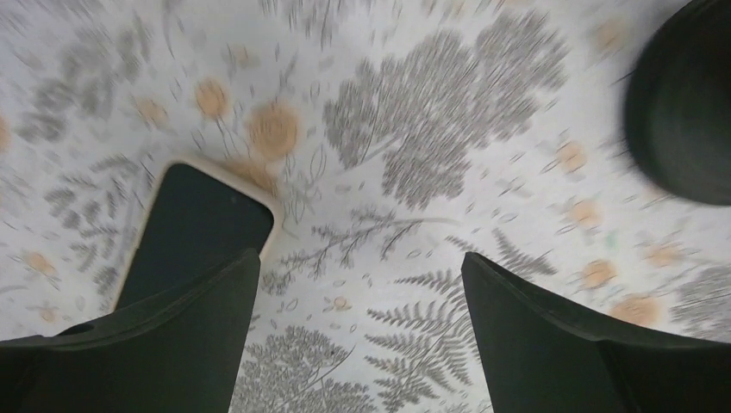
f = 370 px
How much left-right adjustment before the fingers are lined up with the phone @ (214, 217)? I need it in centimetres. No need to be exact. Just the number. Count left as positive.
+9

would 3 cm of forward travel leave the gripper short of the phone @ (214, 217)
yes

